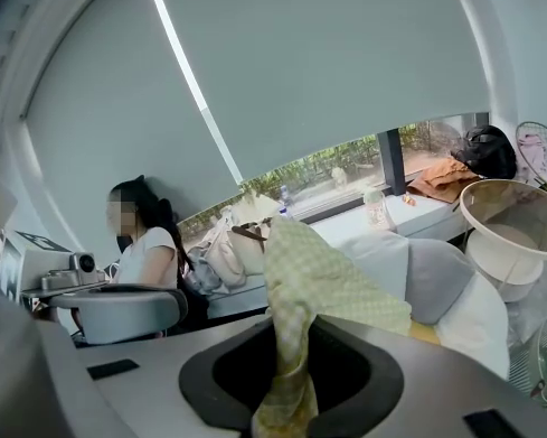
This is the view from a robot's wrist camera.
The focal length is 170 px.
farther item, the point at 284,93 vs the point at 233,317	the point at 233,317
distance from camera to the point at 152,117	0.717 metres
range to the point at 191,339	0.064 metres
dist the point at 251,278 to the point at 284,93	0.903 metres
